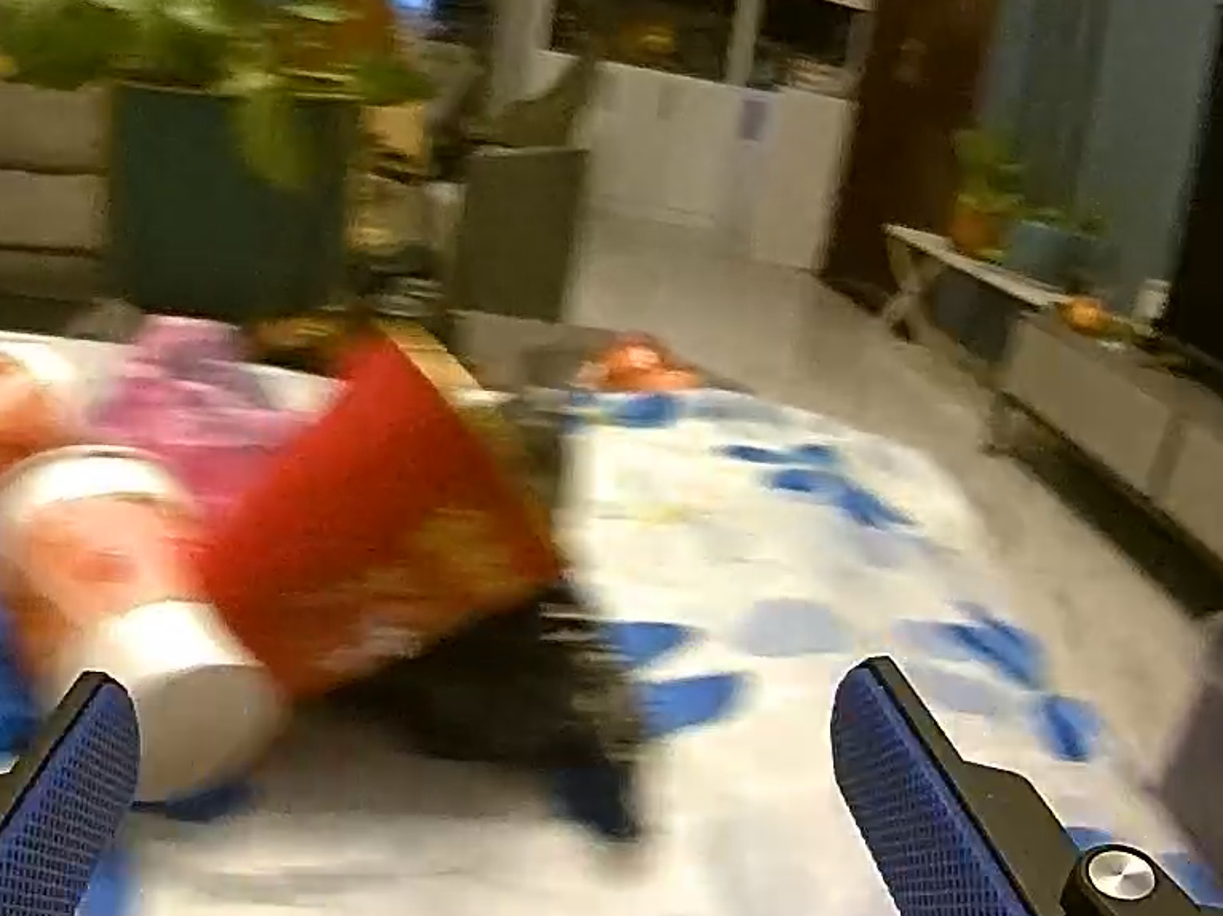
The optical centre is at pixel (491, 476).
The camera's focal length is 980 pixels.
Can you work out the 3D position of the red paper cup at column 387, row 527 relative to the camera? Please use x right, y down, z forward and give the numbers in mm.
(-24, 24, 230)
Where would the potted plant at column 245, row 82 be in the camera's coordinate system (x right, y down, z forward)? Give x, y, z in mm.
(-146, -207, 547)
